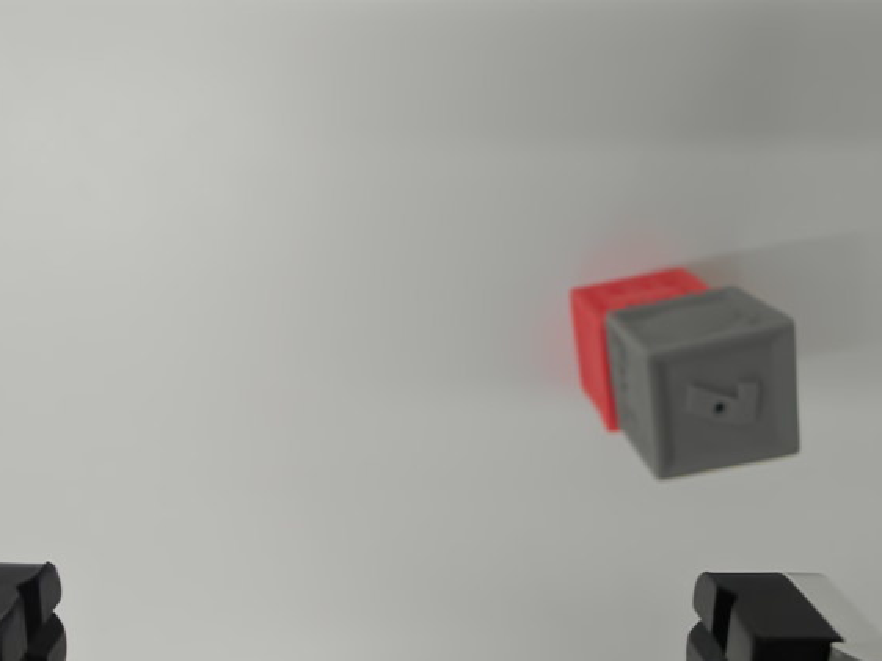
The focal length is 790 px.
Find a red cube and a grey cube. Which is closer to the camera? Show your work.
Red cube: at (595, 341), depth ≈ 36.0 cm
Grey cube: at (705, 385), depth ≈ 30.0 cm
Comparison: 30.0 < 36.0
Closer: grey cube
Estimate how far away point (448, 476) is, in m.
0.43
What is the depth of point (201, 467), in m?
0.43
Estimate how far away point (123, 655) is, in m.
0.47
